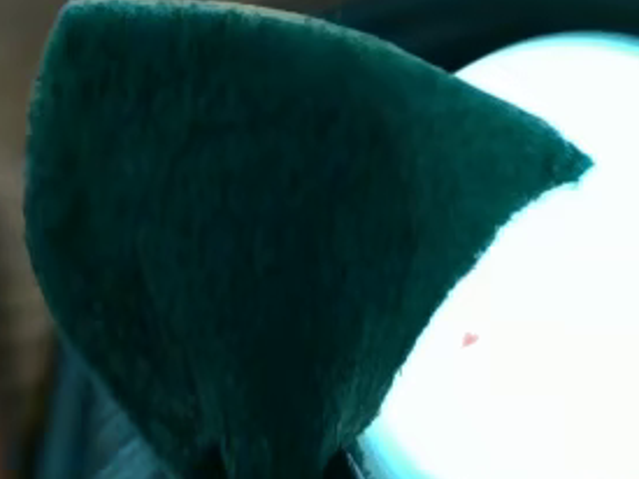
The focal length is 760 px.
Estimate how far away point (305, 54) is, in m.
0.091
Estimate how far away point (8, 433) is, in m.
0.233
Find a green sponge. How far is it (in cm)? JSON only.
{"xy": [279, 180], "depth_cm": 8.8}
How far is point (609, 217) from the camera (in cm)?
28.5
